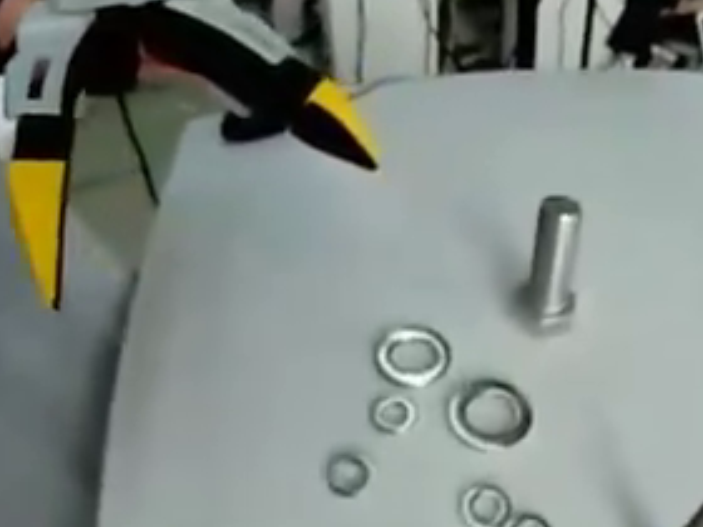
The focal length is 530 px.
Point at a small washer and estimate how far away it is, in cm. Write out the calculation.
Location: (402, 337)
Edges: (375, 357), (450, 357)
Apparent span = 450 − 375 = 75 px
Actual span ≈ 3.5 cm
Depth = focal length × actual span / apparent span = 530 × 3.5 / 75 = 24.7 cm
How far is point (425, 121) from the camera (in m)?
0.44
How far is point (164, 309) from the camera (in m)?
0.28
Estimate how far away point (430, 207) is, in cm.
34.0
